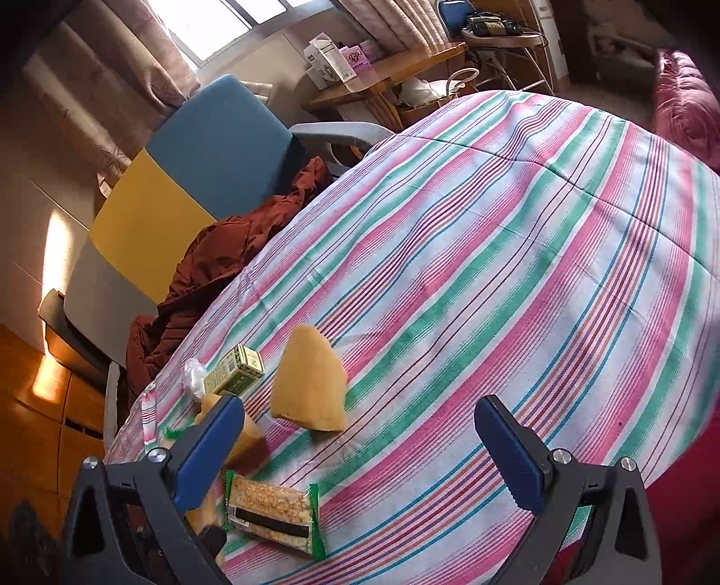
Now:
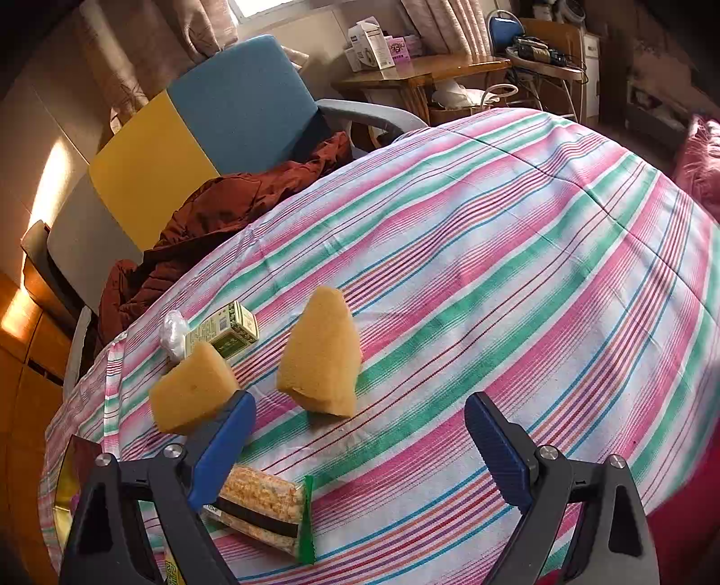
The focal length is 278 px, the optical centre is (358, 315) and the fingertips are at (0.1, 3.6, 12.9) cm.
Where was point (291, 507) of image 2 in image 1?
[302, 512]
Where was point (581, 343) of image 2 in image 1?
[550, 331]
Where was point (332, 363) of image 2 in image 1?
[312, 388]
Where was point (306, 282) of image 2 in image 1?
[297, 316]
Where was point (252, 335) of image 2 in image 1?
[258, 370]
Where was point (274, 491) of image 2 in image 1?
[287, 500]
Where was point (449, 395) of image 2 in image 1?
[423, 401]
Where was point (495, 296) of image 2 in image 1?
[460, 300]
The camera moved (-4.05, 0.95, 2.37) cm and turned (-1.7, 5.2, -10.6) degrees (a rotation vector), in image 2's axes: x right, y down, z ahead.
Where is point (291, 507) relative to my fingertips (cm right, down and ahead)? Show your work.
In image 1: (302, 512)
Lens distortion: too large to triangulate
Depth: about 13.7 cm
Right of the camera: about -4.1 cm
Down from the camera: about 11.9 cm
From the fingertips = (right, down, depth) - fingertips = (-4.1, 11.9, 13.7) - (0.1, 3.6, 12.9) = (-4.2, 8.3, 0.8) cm
Would the fingertips close on that exact spot? no
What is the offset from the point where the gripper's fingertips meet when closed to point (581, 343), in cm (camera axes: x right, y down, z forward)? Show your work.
In image 1: (550, 331)
Lens distortion: too large to triangulate
Depth: about 14.4 cm
Right of the camera: about 15.3 cm
Down from the camera: about 1.9 cm
From the fingertips = (right, down, depth) - fingertips = (15.3, 1.9, 14.4) - (0.1, 3.6, 12.9) = (15.2, -1.7, 1.5) cm
Would the fingertips close on that exact spot? no
